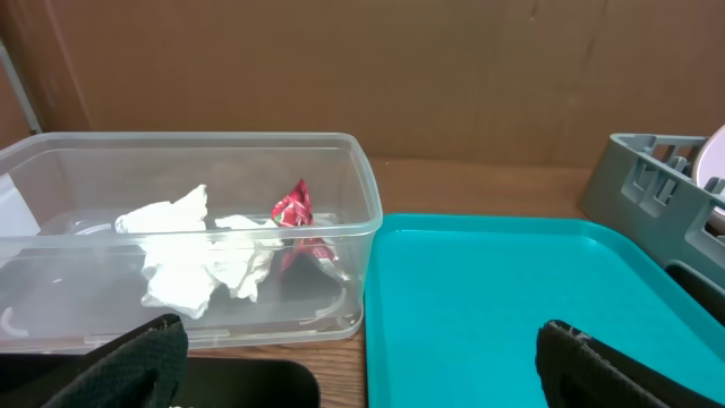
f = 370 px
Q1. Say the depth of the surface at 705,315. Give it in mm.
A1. I'd estimate 321 mm.

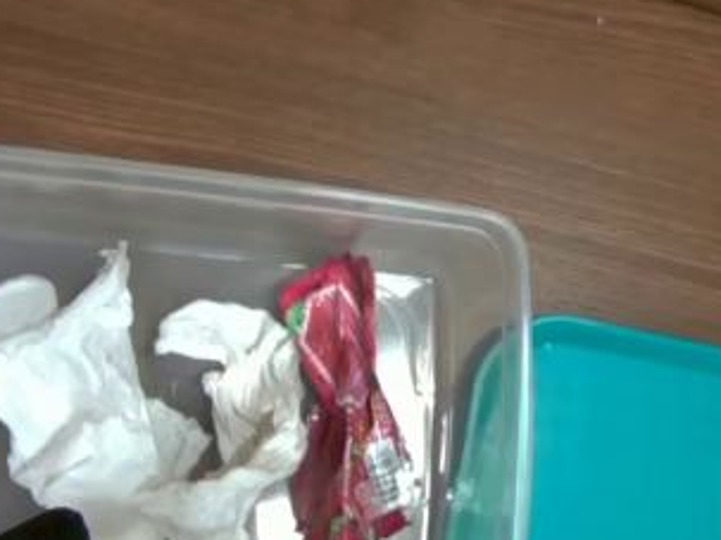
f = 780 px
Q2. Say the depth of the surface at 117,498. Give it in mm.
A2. I'd estimate 336 mm.

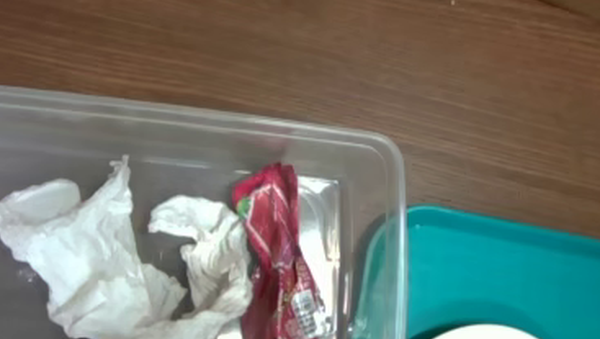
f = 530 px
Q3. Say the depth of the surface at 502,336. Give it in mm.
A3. I'd estimate 394 mm.

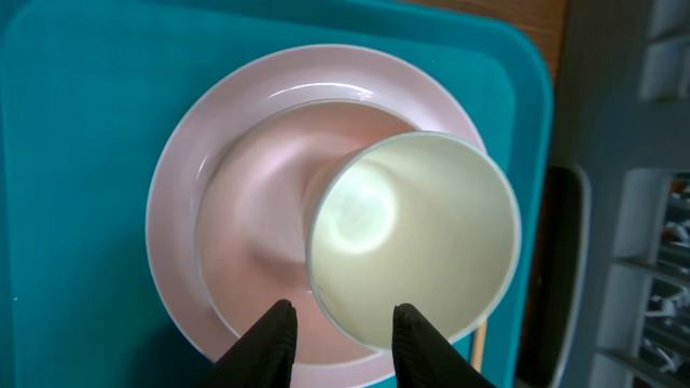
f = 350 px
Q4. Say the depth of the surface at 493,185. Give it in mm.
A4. I'd estimate 124 mm.

